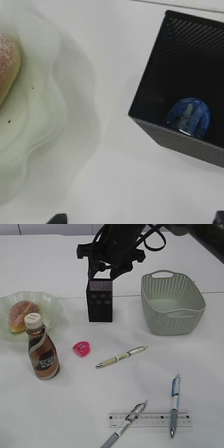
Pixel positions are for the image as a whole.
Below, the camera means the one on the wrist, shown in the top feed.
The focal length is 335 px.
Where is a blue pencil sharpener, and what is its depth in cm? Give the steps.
Pixel: (189, 116)
Endpoints: (171, 108), (210, 123)
Size in pixels = √((210 - 171)² + (123 - 108)²) = 42 px
True size ≈ 3.4 cm
Distance from the camera = focal length × true size / size in pixels = 335 × 3.4 / 42 = 27.1 cm
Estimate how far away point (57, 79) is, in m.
0.34
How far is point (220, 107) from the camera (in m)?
0.28
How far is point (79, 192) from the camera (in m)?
0.31
